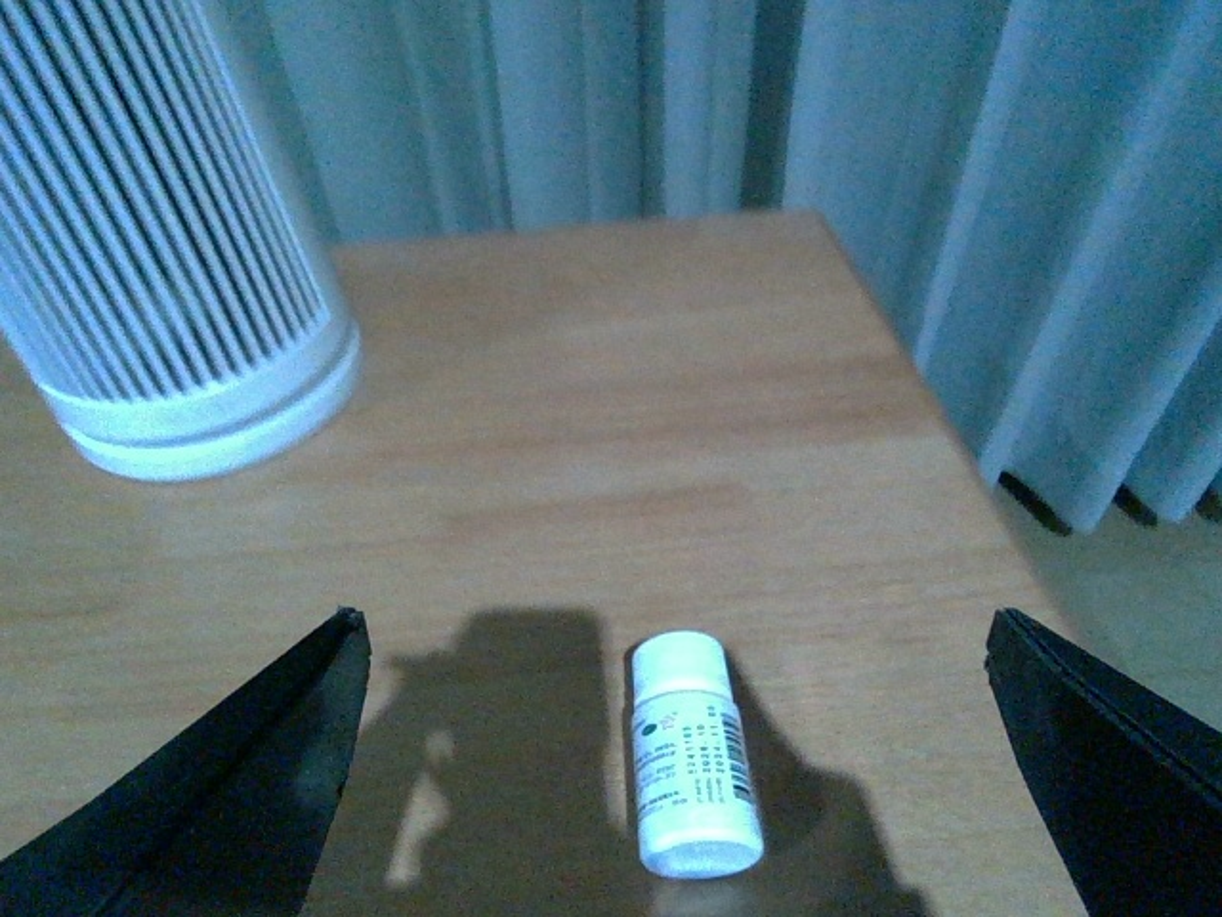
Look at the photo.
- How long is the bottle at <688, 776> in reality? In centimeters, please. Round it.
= 6
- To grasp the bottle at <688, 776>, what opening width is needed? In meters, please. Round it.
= 0.03
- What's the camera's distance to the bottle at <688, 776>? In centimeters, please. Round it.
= 18
